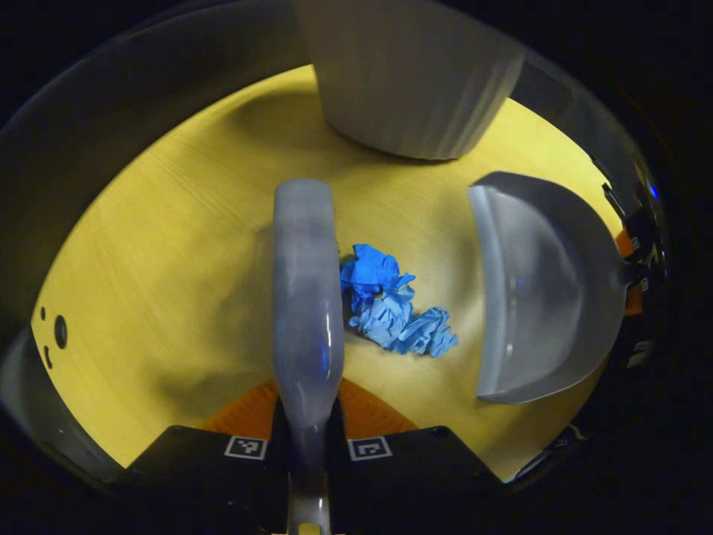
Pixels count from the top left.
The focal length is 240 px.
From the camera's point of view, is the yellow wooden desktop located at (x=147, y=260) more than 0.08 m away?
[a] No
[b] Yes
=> [b]
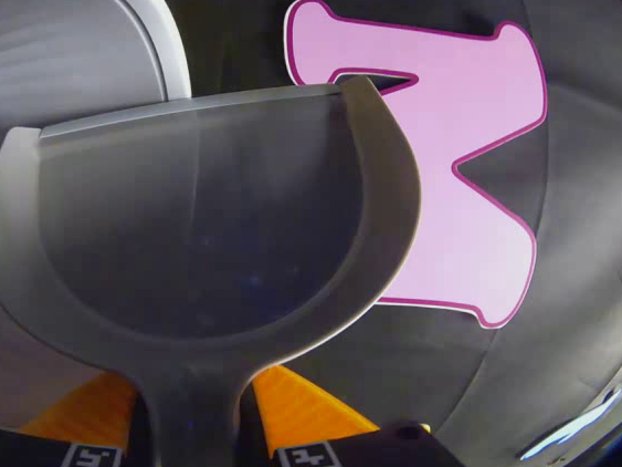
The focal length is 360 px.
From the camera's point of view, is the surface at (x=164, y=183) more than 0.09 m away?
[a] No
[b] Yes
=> [b]
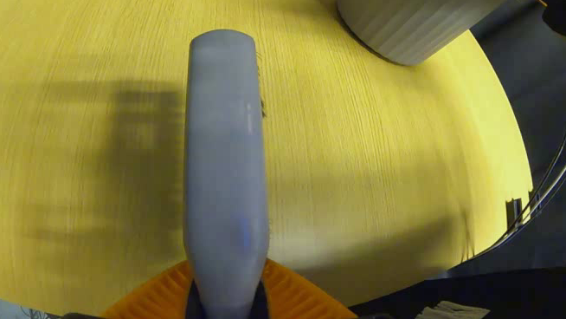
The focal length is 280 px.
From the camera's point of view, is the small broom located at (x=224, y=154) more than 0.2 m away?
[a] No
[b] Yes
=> [a]
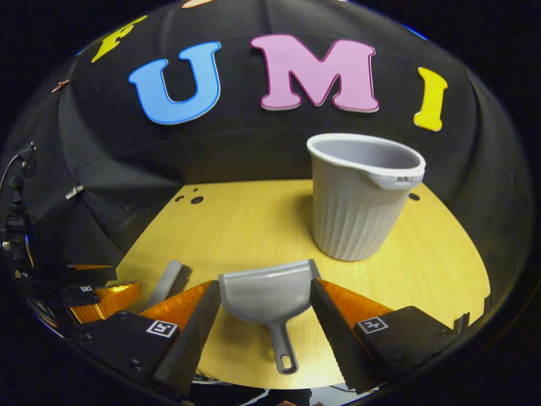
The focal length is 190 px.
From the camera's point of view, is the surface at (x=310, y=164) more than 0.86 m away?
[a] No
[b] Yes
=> [a]
